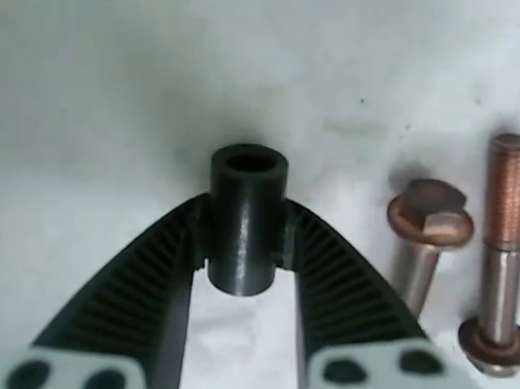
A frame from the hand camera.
physical length of the black sleeve seen at (247, 216) - 0.04 metres
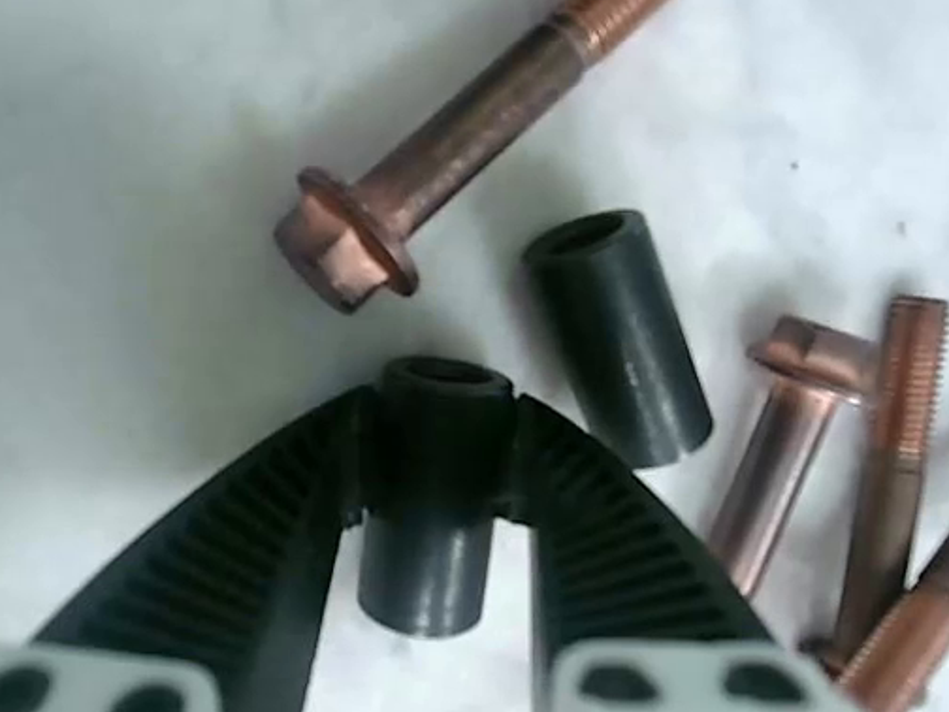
physical length of the smooth cylindrical sleeve seen at (439, 483) - 0.04 metres
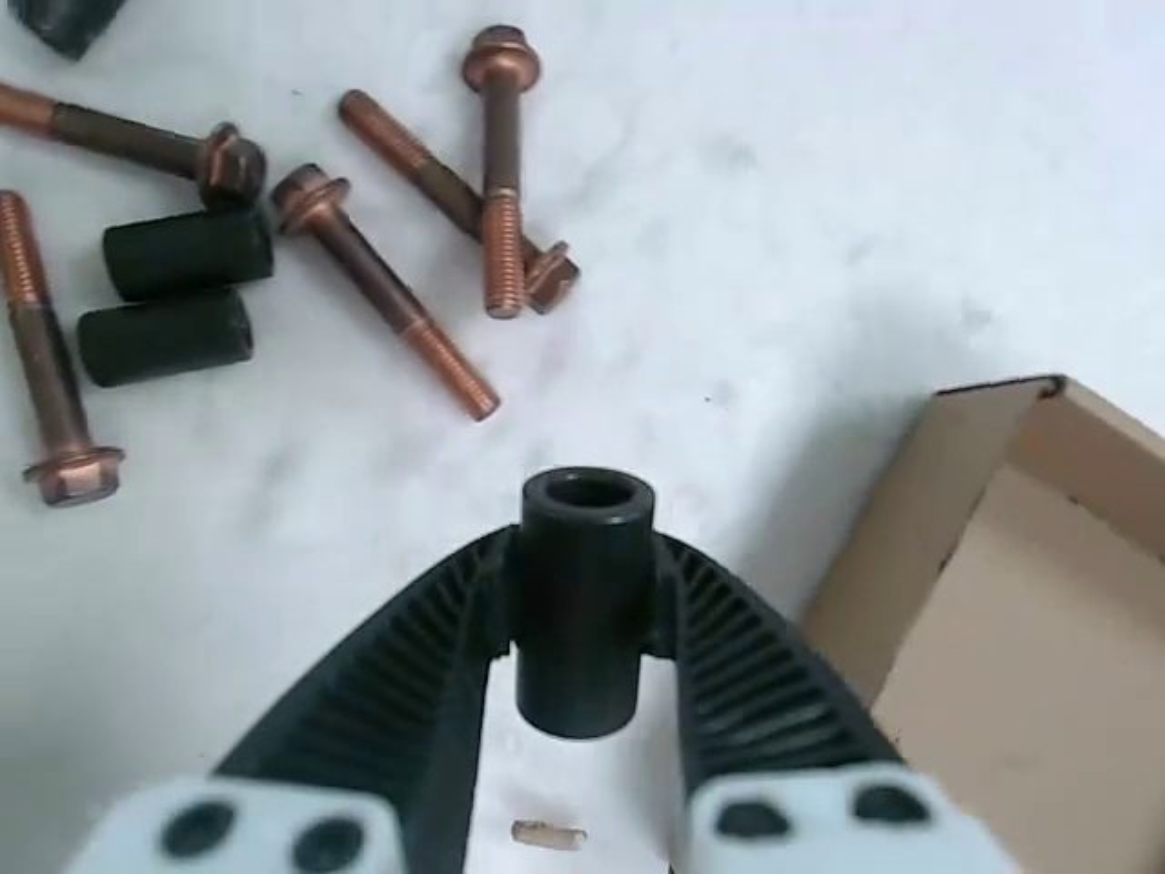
physical length of the smooth cylindrical held sleeve seen at (587, 610) - 0.04 metres
